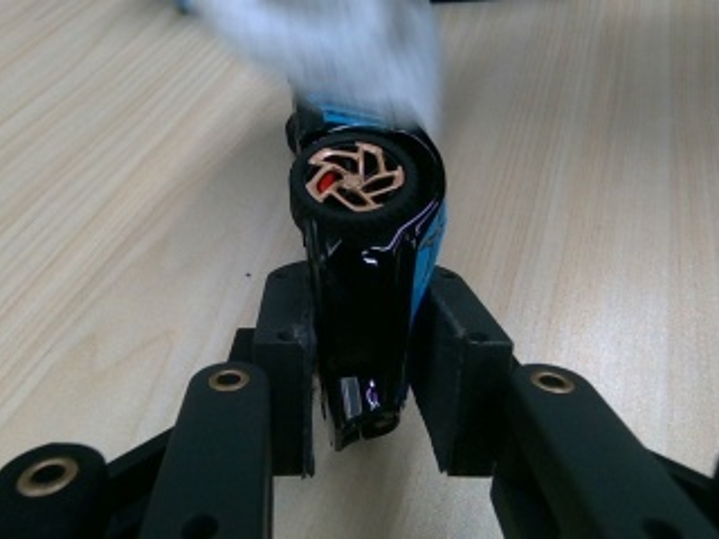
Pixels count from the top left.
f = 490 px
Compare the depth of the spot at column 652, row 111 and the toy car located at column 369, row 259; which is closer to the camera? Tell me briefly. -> The toy car located at column 369, row 259.
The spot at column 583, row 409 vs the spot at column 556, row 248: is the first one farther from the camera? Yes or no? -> no
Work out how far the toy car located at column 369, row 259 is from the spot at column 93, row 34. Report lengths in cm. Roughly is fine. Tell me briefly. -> Roughly 25 cm.
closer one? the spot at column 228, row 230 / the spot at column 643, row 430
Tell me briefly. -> The spot at column 643, row 430, by the look of it.
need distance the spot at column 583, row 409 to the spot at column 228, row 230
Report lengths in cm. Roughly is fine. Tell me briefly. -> 13 cm
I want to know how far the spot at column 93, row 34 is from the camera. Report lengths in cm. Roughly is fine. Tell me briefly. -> Estimated at 24 cm.
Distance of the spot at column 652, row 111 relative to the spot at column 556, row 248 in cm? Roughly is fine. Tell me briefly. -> Around 8 cm, point to point.
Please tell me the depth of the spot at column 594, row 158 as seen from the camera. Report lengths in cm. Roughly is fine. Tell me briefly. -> Somewhere near 18 cm.
